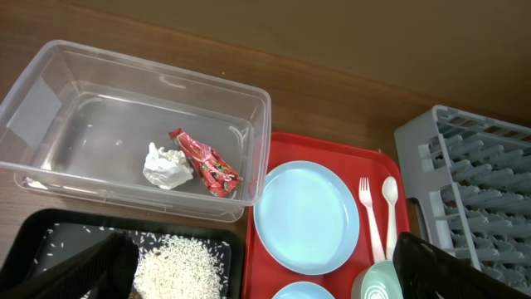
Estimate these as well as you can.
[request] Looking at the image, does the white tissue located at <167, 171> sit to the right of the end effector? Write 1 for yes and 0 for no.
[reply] 0
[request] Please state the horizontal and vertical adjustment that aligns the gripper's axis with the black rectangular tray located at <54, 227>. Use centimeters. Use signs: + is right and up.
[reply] [-28.2, -17.5]
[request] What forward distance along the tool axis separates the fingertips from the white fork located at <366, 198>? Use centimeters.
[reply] 33.7
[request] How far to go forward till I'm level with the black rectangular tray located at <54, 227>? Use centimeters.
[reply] 20.2
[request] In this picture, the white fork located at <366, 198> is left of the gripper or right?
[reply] right
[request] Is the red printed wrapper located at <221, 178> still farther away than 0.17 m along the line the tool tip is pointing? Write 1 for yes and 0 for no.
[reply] 1
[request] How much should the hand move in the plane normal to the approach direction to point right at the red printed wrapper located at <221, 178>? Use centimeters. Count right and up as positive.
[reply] [-7.2, -16.0]
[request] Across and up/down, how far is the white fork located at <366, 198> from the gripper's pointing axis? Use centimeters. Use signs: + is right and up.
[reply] [18.5, -22.7]
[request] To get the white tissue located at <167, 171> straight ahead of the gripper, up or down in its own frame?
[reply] down
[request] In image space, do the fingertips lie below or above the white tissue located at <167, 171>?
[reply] below
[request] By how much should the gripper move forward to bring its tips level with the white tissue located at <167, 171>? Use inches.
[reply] 9.9
